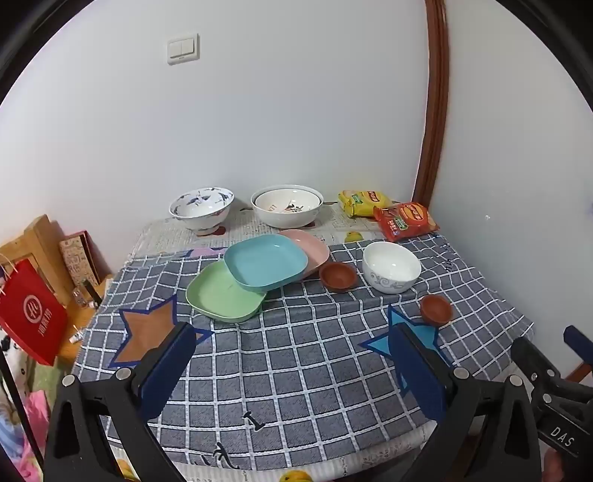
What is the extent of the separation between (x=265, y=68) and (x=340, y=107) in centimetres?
25.2

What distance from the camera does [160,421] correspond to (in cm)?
19.9

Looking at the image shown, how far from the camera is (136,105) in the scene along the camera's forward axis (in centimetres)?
46.1

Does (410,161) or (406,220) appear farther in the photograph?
(410,161)

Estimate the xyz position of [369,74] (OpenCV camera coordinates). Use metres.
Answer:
(0.228, -0.528, 0.559)

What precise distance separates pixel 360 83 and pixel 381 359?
0.729 meters

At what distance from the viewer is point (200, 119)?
0.547 metres

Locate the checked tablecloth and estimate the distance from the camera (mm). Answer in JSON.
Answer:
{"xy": [296, 372], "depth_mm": 290}

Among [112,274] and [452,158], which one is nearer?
[452,158]

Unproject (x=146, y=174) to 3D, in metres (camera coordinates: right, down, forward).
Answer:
(-0.458, -0.213, 0.581)

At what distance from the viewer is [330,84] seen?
22.32 inches

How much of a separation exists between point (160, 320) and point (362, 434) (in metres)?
0.362

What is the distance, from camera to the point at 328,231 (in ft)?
1.981

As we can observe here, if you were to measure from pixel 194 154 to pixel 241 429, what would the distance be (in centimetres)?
66.5

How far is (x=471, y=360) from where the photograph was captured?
0.907 feet

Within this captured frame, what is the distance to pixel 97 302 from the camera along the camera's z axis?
54.2 cm

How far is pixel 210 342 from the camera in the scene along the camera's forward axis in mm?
320

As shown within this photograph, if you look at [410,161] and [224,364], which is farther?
[410,161]
